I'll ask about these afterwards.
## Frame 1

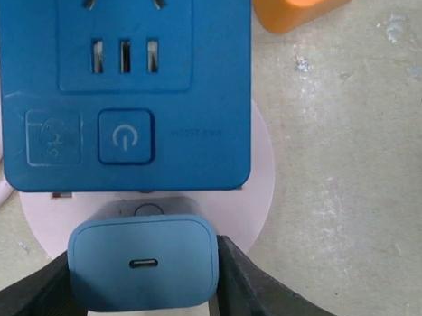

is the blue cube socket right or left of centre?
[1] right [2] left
[2]
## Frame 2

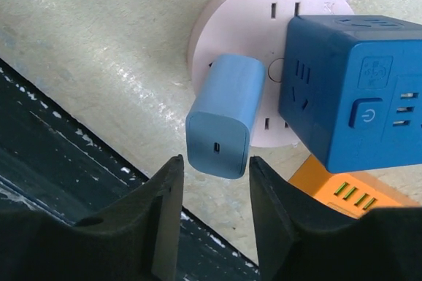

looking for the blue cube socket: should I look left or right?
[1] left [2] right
[2]
